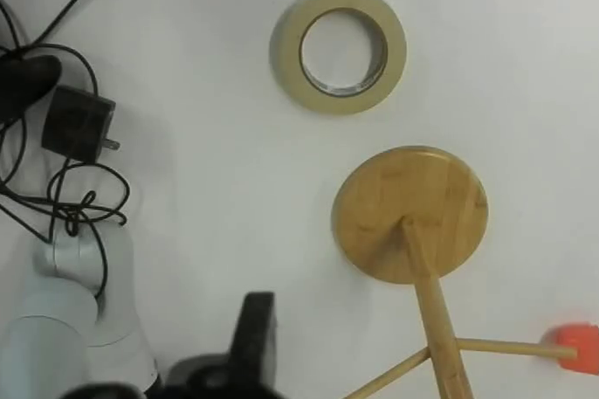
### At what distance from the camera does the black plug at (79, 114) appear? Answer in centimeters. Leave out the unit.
59.3

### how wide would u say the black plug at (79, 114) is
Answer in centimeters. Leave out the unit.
5.5

